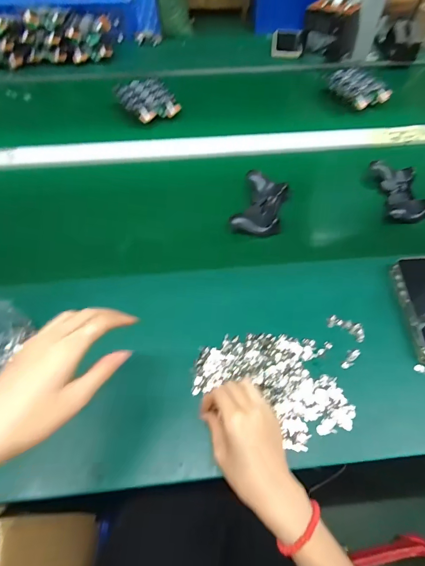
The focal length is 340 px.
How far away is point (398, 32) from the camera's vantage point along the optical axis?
894 mm

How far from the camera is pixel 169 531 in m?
0.479

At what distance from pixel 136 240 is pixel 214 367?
49.9 centimetres

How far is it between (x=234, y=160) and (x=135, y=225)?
0.308 meters

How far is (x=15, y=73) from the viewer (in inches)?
38.34

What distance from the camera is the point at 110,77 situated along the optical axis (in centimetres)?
101.0

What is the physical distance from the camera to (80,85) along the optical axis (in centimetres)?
102.4

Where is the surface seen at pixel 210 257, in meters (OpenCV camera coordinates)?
(-0.003, -0.072, 0.948)

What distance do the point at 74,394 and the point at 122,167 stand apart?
65.6 cm

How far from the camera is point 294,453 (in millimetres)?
416

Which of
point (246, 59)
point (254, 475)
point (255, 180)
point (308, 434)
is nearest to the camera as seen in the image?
point (254, 475)

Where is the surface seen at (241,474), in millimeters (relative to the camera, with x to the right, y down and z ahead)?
(30, 192, 352)

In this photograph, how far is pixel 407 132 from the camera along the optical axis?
738 mm

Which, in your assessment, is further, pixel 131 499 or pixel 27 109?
pixel 27 109

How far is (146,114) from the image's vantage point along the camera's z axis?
79.6cm

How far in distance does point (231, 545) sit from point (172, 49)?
46.01 inches

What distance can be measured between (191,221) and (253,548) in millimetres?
699

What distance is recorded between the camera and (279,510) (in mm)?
343

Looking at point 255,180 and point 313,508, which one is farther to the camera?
point 255,180

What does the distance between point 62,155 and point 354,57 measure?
2.706 ft

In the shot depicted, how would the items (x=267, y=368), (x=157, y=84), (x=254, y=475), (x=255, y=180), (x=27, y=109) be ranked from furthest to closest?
1. (x=27, y=109)
2. (x=157, y=84)
3. (x=255, y=180)
4. (x=267, y=368)
5. (x=254, y=475)

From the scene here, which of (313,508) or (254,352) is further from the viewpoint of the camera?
(254,352)

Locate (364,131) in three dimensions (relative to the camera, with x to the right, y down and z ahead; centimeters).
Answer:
(36.6, -36.5, 79.1)
